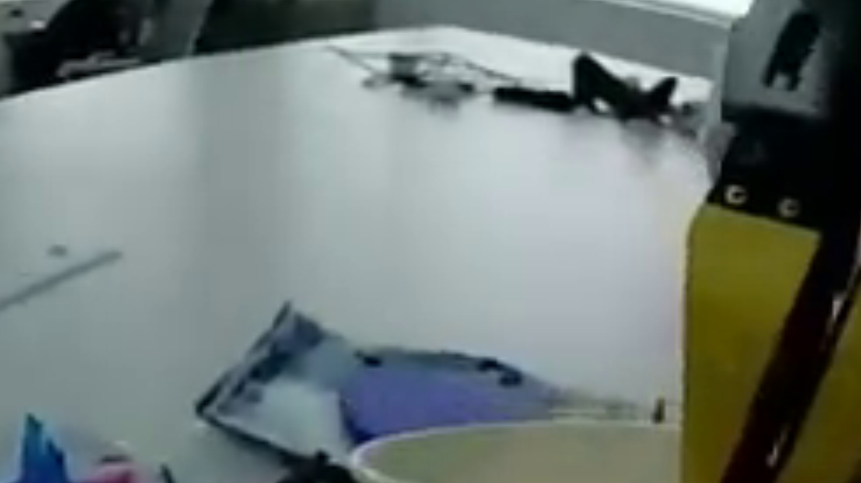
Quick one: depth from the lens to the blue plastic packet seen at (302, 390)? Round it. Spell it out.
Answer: Thirty-seven centimetres.
